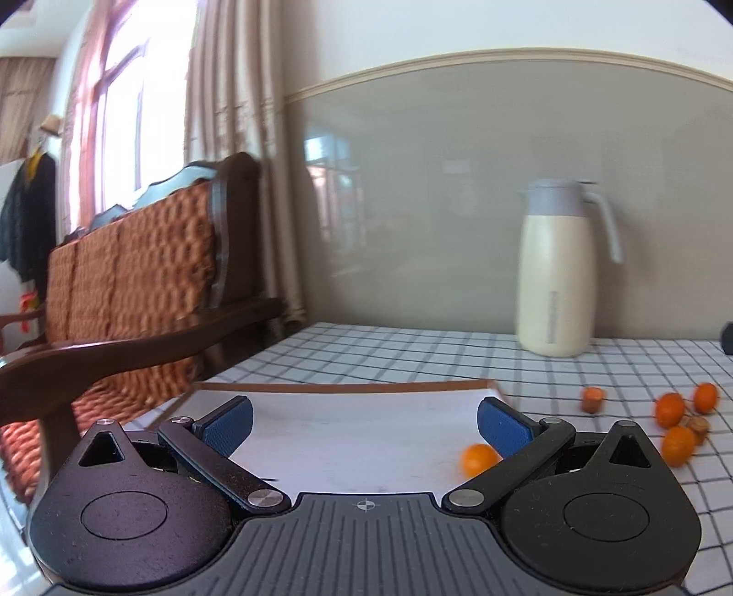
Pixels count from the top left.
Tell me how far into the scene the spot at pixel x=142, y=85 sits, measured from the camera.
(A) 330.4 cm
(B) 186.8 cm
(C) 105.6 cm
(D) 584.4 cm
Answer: (C)
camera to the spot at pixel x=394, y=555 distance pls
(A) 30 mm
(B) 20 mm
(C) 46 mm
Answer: (C)
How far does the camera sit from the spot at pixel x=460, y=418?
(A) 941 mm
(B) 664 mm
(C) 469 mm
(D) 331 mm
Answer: (D)
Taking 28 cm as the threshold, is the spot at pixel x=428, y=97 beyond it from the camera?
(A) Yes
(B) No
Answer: (A)
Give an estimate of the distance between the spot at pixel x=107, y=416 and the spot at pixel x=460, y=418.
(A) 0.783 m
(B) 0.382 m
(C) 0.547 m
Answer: (A)
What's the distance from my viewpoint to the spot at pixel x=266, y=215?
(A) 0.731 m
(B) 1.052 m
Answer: (A)
